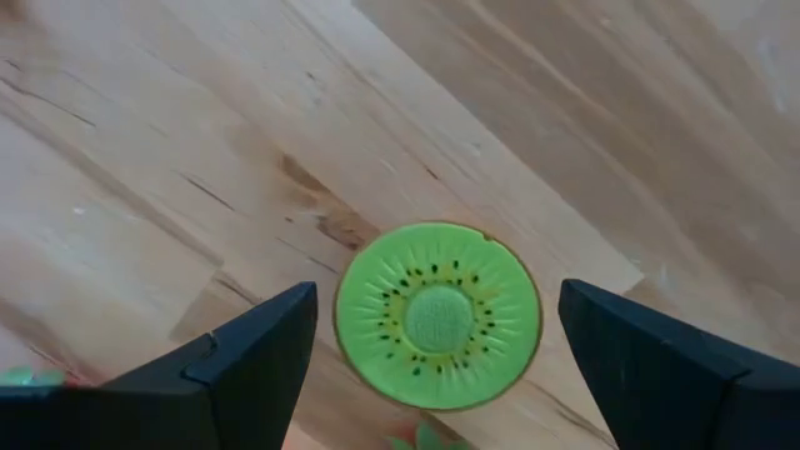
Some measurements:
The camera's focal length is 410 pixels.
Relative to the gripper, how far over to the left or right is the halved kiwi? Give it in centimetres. 0.4 centimeters to the left
